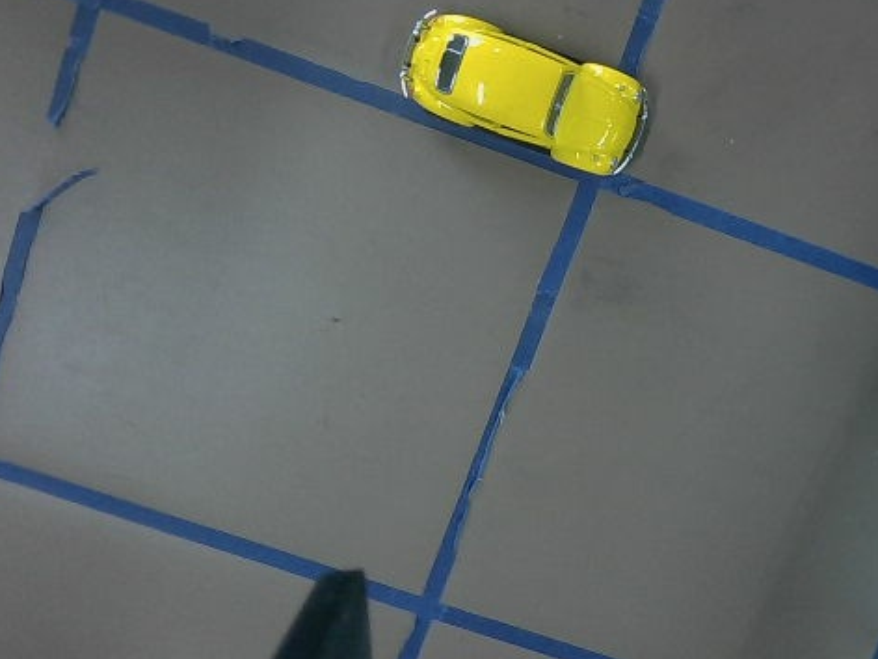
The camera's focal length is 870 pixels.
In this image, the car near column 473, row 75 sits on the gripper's left.
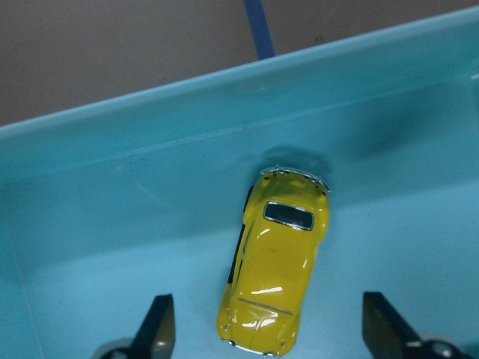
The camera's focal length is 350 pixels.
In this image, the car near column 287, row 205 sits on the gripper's right.
